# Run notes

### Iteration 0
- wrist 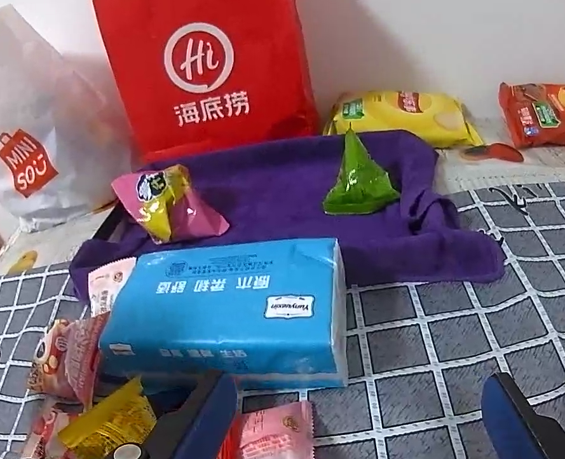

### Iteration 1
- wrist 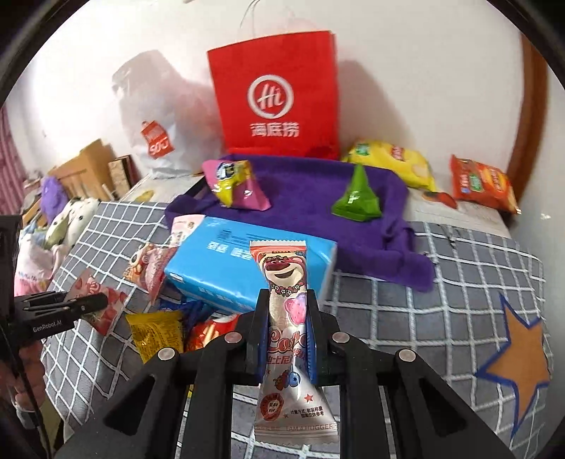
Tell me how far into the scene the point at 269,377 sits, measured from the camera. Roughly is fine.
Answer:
8 centimetres
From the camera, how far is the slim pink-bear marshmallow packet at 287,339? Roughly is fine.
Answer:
9 centimetres
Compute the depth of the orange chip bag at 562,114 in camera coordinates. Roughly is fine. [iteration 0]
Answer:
40 centimetres
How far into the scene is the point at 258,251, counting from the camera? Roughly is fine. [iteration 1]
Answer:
14 centimetres
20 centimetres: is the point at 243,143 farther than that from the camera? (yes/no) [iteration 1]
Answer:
yes
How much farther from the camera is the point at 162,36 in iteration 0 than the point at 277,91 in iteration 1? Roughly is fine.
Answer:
9 centimetres
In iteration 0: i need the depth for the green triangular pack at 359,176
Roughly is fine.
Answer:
35 centimetres
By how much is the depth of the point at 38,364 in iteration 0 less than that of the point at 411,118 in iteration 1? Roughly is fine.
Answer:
10 centimetres
